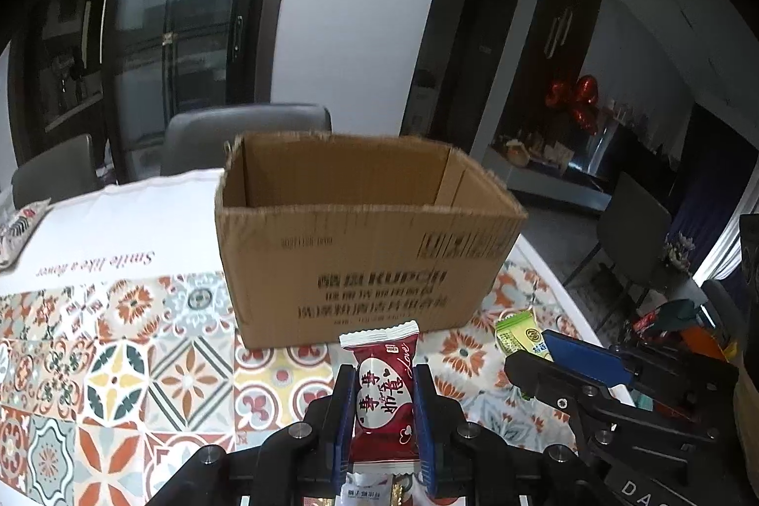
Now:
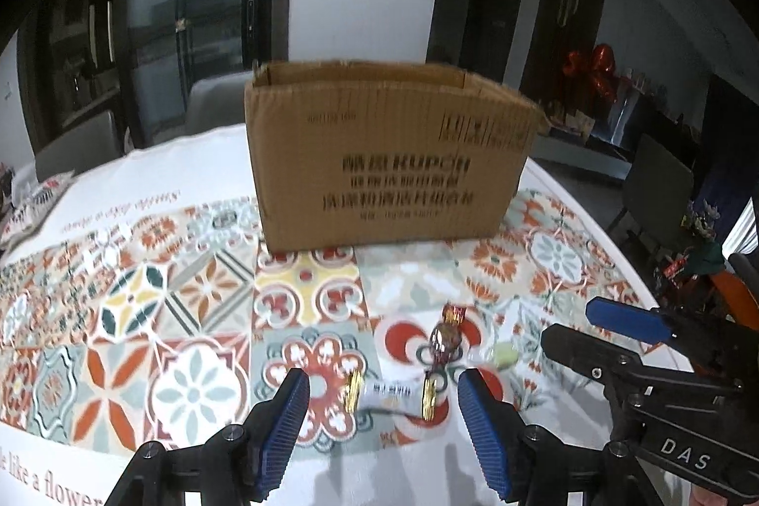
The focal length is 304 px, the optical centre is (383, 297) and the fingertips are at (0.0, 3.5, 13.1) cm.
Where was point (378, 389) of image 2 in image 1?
[352, 493]
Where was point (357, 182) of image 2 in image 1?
[332, 296]
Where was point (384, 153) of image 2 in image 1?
[360, 272]
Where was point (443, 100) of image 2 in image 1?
[425, 221]
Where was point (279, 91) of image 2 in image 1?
[251, 213]
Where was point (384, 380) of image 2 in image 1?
[358, 486]
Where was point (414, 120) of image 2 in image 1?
[393, 242]
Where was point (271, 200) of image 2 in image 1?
[247, 310]
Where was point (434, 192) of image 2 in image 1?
[408, 300]
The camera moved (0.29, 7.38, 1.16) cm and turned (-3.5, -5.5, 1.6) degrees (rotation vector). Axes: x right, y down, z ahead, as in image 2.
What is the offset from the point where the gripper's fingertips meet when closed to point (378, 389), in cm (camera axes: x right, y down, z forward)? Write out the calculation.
In image 1: (352, 493)
Lens distortion: too large to triangulate
Depth ≈ 18.4 cm
Right of the camera = (x − centre x) × depth ÷ focal length = (378 − 383) × 18.4 ÷ 304 = -0.3 cm
Down from the camera = (y − centre y) × depth ÷ focal length = (389 − 297) × 18.4 ÷ 304 = 5.6 cm
From the fingertips = (right, down, depth) − fingertips = (-0.3, 5.6, 18.4) − (0.0, 3.5, 13.1) = (-0.3, 2.1, 5.3) cm
Between the fingers? no
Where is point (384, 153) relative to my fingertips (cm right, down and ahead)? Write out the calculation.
In image 1: (360, 272)
Lens distortion: too large to triangulate
Depth ≈ 20.4 cm
Right of the camera ≈ 0.1 cm
Down from the camera ≈ -10.5 cm
From the fingertips = (right, down, depth) − fingertips = (0.1, -10.5, 20.4) − (0.0, 3.5, 13.1) = (0.1, -14.0, 7.3) cm
Between the fingers? no
